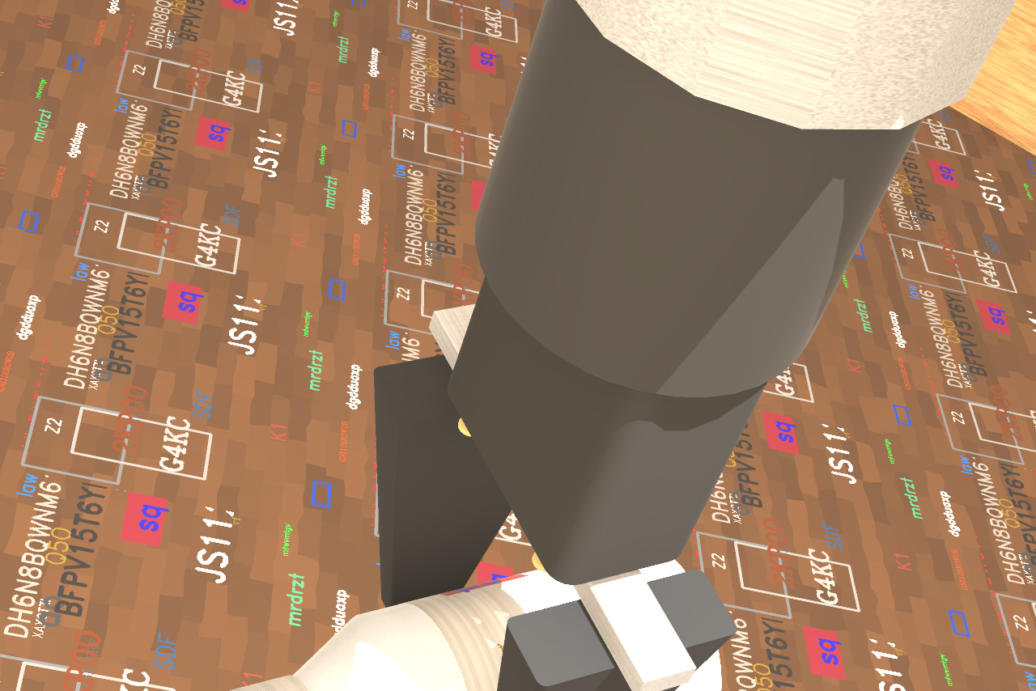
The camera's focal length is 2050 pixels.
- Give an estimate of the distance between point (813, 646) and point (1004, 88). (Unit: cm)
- approx 136.5 centimeters
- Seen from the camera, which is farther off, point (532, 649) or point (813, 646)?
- I'd go with point (813, 646).
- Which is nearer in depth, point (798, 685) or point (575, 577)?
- Point (575, 577), it seems.
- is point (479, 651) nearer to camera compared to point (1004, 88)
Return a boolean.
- True
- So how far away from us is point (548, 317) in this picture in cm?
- It's roughly 33.3 centimeters from the lens.
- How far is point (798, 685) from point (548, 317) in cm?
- Around 185.6 centimeters, point to point.
